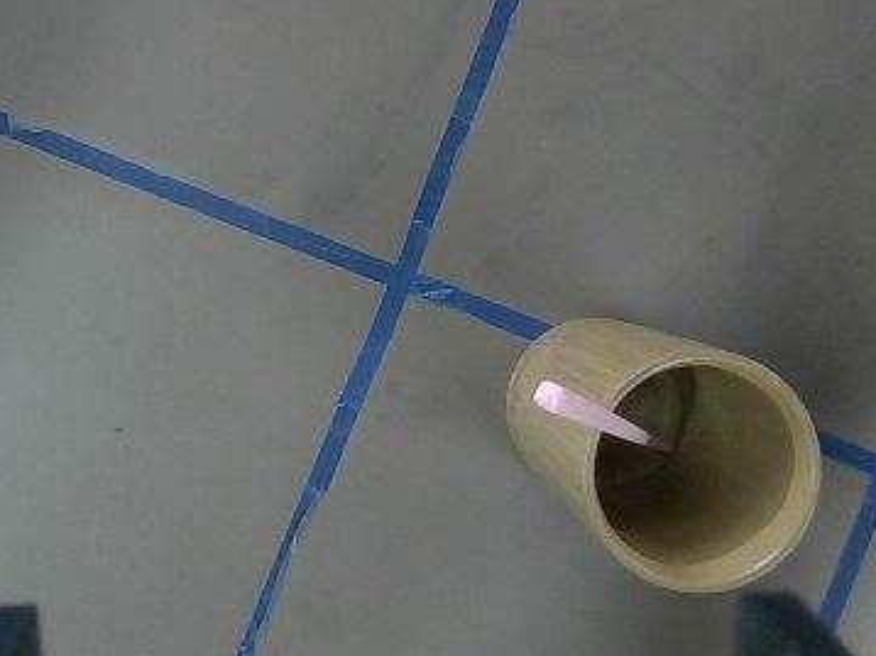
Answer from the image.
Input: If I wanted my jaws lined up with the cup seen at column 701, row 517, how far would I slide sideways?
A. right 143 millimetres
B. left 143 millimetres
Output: A
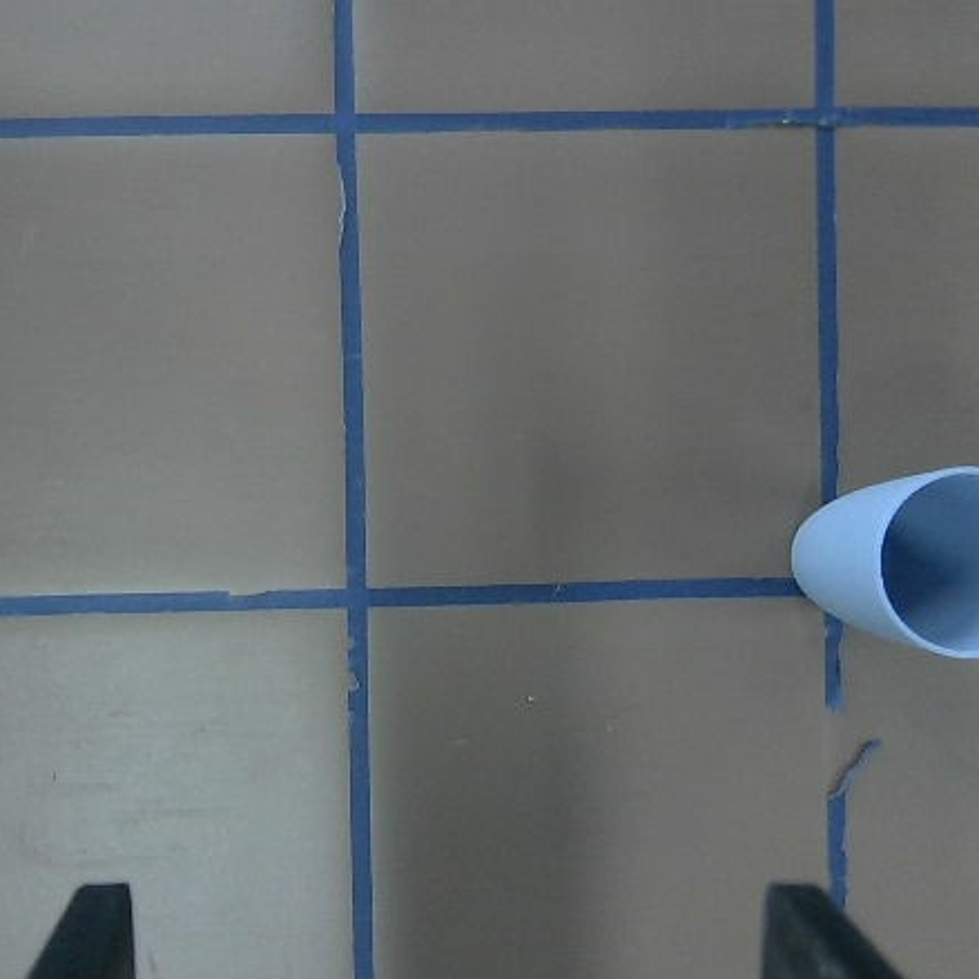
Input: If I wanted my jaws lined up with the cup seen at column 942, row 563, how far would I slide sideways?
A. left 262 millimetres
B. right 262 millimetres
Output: B
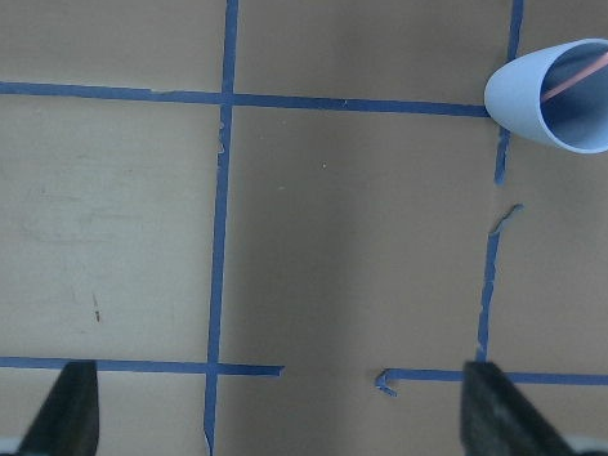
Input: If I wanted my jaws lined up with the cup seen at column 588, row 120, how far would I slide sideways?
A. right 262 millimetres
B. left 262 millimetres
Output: A
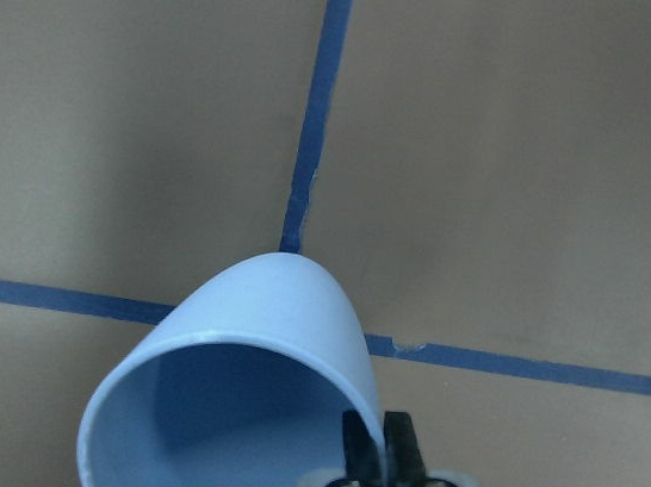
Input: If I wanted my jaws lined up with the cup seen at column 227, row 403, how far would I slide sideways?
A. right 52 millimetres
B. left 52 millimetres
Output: B
